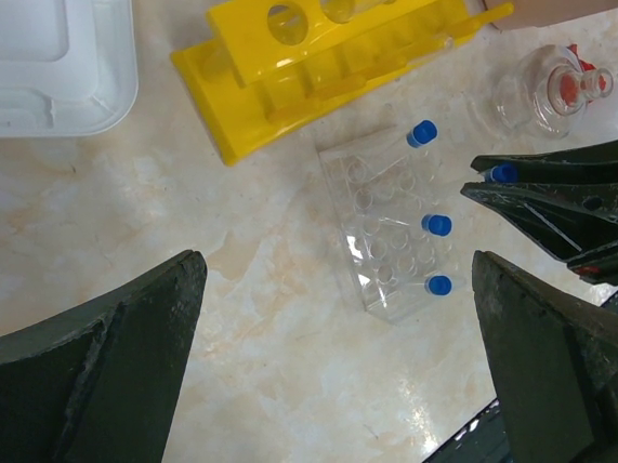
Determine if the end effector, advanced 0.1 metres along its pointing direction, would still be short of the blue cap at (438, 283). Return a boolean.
False
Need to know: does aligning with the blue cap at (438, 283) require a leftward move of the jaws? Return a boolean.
False
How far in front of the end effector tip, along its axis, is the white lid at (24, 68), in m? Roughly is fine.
Approximately 0.14 metres.
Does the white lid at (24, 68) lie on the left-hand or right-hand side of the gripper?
Left.
